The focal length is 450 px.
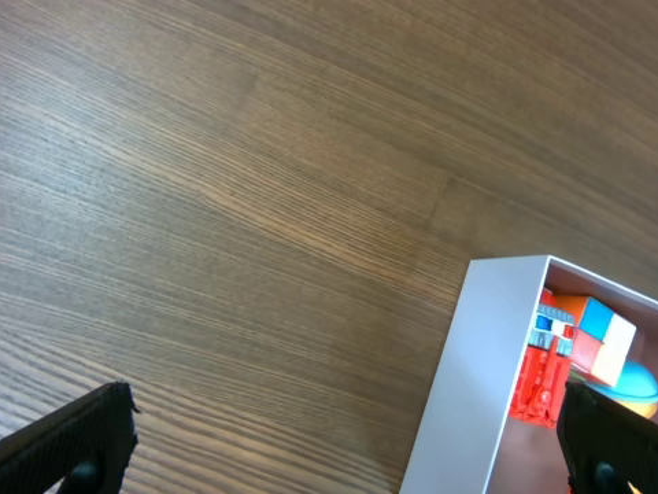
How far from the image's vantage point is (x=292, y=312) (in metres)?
0.315

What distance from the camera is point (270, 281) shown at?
0.314 metres

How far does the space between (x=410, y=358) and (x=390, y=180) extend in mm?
136

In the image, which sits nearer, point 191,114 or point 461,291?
point 191,114

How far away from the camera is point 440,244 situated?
34.3cm

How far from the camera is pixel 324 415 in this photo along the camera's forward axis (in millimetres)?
315

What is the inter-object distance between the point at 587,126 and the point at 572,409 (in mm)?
372

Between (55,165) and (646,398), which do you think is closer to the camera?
(55,165)

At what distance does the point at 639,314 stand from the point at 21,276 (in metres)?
0.426

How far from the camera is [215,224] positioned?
0.309 m

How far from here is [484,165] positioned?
35.7 cm

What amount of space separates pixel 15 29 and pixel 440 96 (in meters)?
0.297

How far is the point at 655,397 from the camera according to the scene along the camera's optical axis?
315 mm

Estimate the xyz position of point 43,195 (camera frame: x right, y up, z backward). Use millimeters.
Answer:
(-180, 32, -287)

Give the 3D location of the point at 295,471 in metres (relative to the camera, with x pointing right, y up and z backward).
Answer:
(-0.023, -0.156, -0.308)

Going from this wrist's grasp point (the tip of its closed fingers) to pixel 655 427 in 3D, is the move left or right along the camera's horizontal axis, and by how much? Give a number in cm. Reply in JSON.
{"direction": "right", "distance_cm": 5.0}

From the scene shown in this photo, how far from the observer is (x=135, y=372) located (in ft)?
0.955

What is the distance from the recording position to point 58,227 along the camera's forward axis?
0.943ft

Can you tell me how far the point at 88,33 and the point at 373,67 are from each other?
19.9 cm

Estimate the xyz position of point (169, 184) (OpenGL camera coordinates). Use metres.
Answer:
(-0.107, 0.042, -0.304)

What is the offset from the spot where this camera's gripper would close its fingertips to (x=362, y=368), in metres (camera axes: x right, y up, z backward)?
(0.021, -0.054, -0.228)

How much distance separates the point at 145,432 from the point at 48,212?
6.05 inches

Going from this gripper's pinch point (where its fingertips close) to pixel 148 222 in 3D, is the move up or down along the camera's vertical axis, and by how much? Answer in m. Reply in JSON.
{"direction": "up", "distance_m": 0.050}

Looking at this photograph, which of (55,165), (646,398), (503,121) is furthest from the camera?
(503,121)

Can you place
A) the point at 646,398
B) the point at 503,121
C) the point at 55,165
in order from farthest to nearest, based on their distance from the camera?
1. the point at 503,121
2. the point at 646,398
3. the point at 55,165

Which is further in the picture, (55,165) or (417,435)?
(417,435)

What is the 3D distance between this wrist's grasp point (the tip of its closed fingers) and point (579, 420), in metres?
0.047
